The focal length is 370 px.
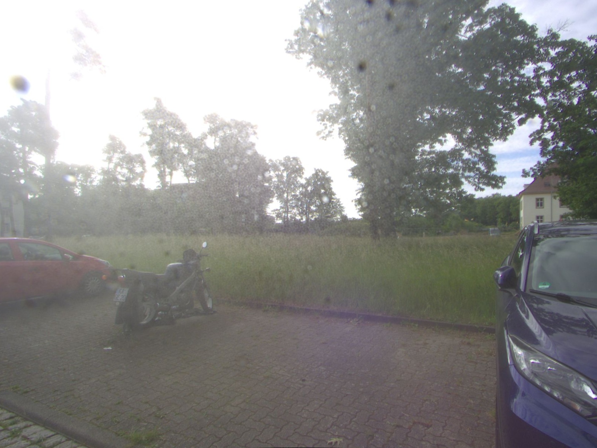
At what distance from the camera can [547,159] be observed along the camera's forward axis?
4628cm

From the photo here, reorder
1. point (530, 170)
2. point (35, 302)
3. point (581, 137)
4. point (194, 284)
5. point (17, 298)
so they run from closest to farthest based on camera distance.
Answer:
point (194, 284), point (17, 298), point (35, 302), point (581, 137), point (530, 170)

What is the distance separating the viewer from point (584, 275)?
3313 mm

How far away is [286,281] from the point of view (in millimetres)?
7603

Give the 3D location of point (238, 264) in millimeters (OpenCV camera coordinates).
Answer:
(-1415, 913, 8580)

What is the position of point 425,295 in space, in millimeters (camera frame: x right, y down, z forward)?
(2227, 1206, 6433)

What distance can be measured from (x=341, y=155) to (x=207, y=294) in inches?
930

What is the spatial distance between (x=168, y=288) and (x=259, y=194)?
51.0 metres

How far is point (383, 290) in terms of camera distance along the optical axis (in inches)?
266

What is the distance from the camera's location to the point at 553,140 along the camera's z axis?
42194 millimetres

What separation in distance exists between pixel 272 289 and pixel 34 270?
5.03m

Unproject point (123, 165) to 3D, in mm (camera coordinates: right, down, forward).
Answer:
(-36045, -11544, 75547)

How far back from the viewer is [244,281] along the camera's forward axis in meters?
8.07

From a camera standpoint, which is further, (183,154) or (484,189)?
(183,154)

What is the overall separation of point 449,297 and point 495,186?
23.1m

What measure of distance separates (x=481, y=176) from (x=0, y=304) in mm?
27156

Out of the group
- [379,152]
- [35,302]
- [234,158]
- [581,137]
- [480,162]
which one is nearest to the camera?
[35,302]

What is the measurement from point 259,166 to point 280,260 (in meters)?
46.5

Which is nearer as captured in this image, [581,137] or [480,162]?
[480,162]

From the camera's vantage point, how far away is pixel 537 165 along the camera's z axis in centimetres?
4282

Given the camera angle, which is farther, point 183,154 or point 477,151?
point 183,154

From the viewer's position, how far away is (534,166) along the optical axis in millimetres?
43354

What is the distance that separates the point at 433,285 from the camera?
6.74 meters
